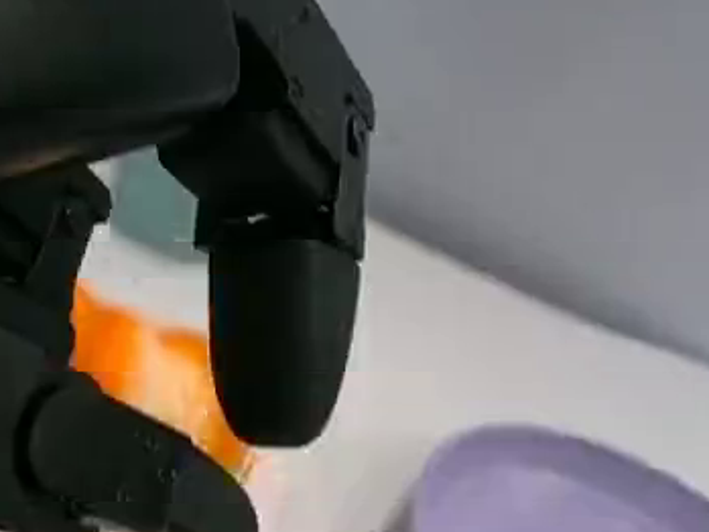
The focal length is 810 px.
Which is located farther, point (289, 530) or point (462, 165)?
point (462, 165)

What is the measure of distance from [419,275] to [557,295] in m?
0.176

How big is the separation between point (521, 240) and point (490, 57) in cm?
13.1

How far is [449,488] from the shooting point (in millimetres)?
287

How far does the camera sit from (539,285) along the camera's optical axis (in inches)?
23.79

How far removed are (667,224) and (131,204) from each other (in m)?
0.381

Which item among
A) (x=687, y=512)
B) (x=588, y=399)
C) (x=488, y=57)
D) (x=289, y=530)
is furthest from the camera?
(x=488, y=57)

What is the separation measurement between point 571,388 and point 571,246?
178 millimetres

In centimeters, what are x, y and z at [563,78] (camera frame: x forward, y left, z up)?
(54.5, -13.3, 12.1)

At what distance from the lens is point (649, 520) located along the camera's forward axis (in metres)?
0.343

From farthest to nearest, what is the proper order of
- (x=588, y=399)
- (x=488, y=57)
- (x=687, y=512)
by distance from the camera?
(x=488, y=57), (x=588, y=399), (x=687, y=512)

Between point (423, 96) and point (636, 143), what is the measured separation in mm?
142

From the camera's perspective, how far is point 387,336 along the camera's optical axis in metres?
0.378

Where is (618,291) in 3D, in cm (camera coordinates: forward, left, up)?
(59.8, -18.6, -1.9)

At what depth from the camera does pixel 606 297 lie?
0.600m

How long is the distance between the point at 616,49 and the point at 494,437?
31.2 cm

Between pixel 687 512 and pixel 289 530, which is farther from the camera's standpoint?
pixel 687 512

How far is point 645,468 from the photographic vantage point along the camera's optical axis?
359 millimetres

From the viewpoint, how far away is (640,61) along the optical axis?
1.752 feet

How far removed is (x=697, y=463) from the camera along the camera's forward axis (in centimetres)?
42.5

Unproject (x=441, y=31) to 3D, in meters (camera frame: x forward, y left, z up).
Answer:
(0.542, -0.055, 0.153)

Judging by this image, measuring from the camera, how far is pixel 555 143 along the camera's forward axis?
562 millimetres

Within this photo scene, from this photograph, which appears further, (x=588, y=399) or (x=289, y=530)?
(x=588, y=399)
